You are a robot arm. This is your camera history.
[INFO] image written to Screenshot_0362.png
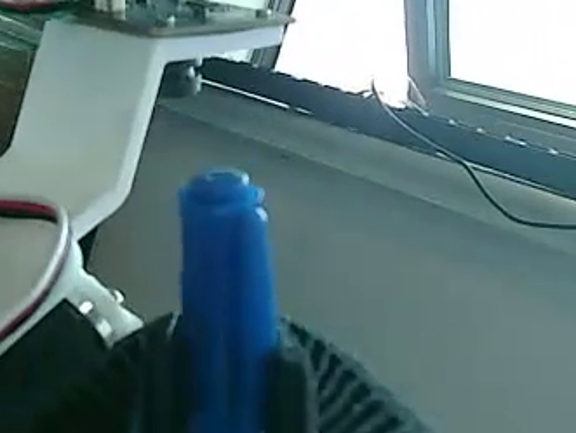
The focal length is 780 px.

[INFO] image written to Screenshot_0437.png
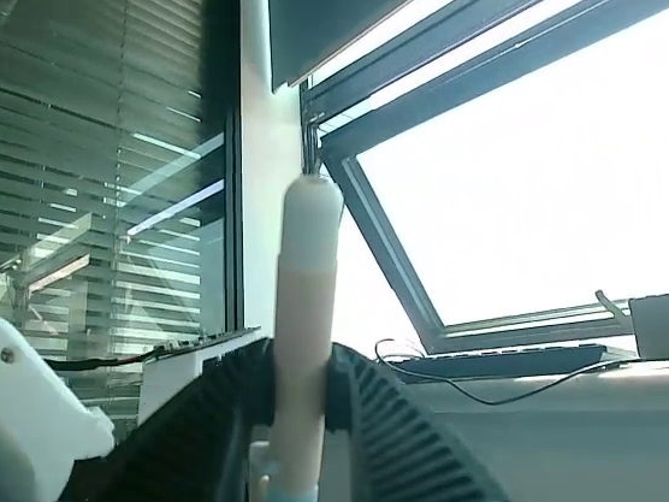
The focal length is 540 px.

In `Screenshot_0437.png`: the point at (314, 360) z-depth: 11.5cm
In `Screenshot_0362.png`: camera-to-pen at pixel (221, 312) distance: 11.8cm
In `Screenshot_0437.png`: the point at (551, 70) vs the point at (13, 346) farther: the point at (551, 70)
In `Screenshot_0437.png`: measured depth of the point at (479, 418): 51.0cm
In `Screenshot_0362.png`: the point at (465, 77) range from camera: 100.8cm
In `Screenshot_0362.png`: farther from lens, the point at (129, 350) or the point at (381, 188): the point at (381, 188)
